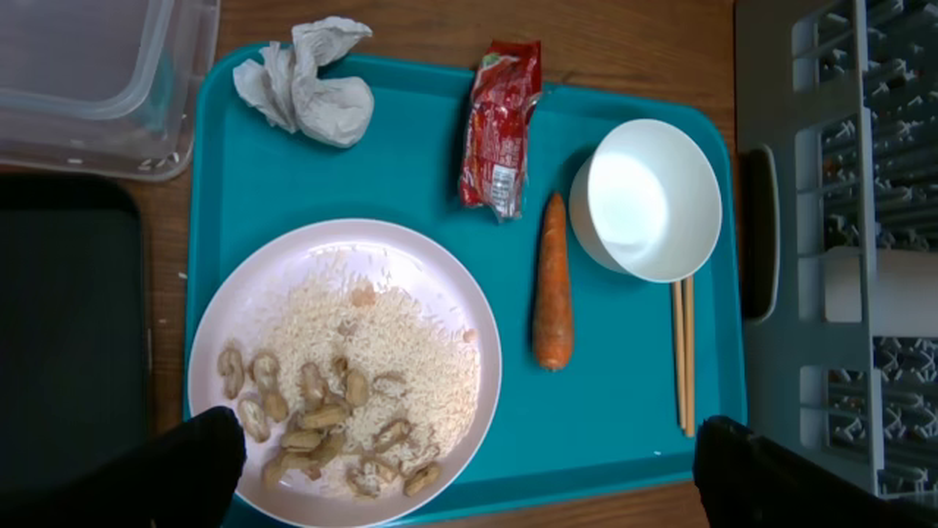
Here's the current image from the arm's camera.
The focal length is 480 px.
Operator: Estimate the offset from the camera to the red crinkled snack wrapper in centimeters, expressed along x right, y down, z forward.
Robot: (2.6, -12.8, 34.1)
